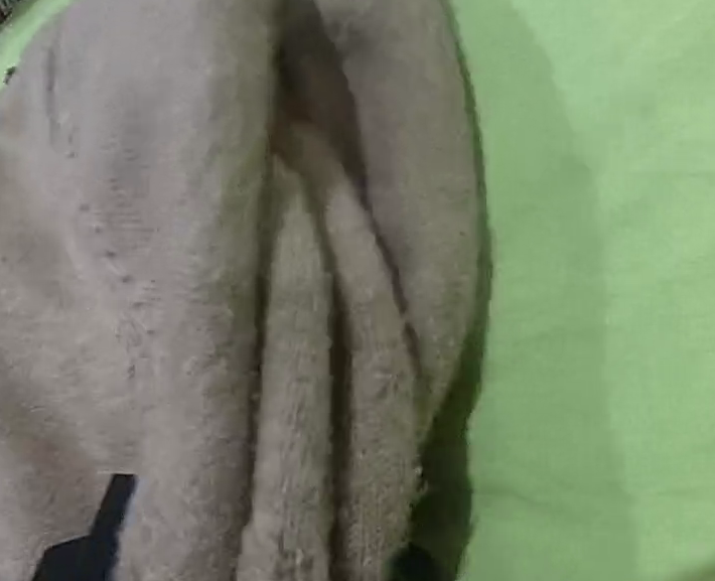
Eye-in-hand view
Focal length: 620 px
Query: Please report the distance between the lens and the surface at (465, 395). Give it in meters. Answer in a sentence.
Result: The range from the camera to the surface at (465, 395) is 0.11 m.
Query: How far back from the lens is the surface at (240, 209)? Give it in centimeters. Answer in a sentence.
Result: The surface at (240, 209) appears at a camera distance of 10 cm.
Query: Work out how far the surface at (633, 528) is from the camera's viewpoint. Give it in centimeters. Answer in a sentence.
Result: From the lens, the surface at (633, 528) is about 8 cm away.
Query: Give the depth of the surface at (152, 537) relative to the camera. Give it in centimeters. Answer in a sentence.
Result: In camera coordinates, the surface at (152, 537) has a depth of 8 cm.
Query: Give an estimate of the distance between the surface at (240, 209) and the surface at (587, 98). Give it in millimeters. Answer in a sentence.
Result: In the real scene, the surface at (240, 209) and the surface at (587, 98) are separated by 67 mm, point to point.
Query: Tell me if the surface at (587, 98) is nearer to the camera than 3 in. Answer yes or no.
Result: no
